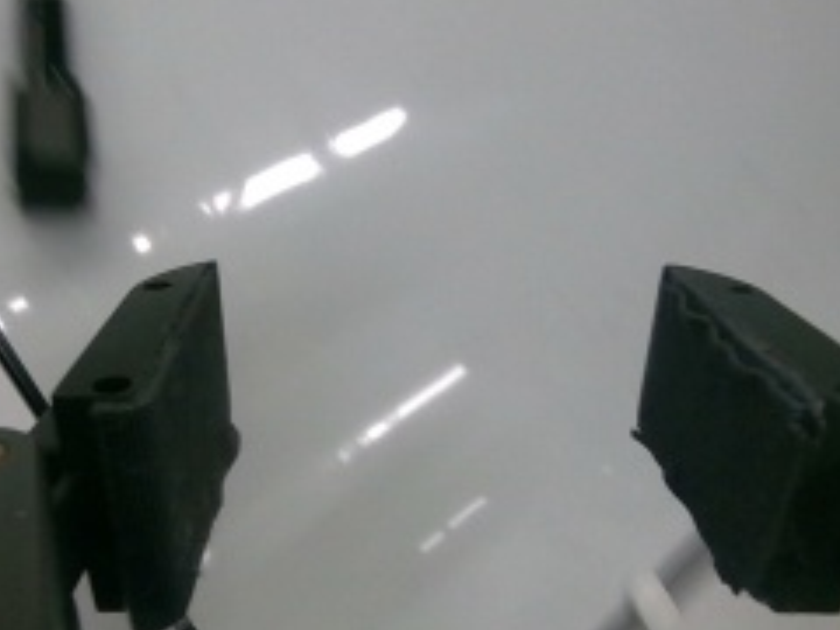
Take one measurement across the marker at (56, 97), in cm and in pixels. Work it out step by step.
True size ~ 1.3 cm
Edges: (16, 99), (82, 96)
Size in pixels = sqrt((82 - 16)**2 + (99 - 96)**2) = 66 px
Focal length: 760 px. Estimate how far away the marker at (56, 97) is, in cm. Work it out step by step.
Distance = focal length * true size / size in pixels = 760 * 1.3 / 66 = 15.0 cm
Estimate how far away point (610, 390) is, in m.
0.231
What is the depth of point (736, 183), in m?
0.263
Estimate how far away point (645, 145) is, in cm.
24.4
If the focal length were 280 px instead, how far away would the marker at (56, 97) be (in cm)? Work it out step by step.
Distance = focal length * true size / size in pixels = 280 * 1.3 / 66 = 5.5 cm
